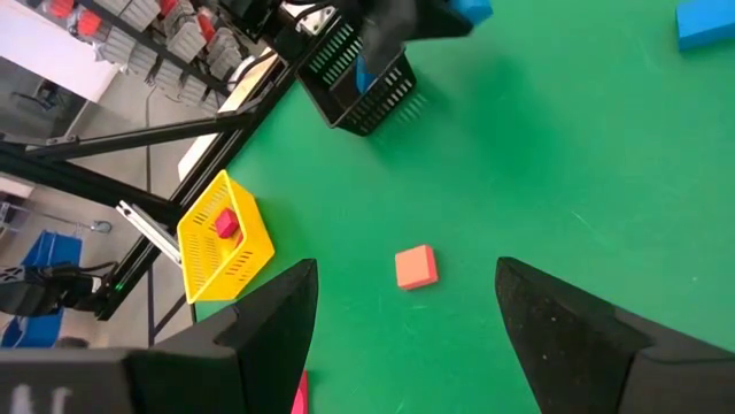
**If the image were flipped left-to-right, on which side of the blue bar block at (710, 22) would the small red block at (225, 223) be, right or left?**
right

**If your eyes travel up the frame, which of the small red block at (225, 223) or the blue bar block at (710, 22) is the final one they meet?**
the blue bar block

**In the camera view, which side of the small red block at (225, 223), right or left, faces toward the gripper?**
right

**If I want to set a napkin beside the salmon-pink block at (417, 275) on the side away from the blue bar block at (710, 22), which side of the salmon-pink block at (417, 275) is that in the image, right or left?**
left

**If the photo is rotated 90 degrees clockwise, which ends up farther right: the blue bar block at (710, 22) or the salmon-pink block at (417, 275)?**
the blue bar block

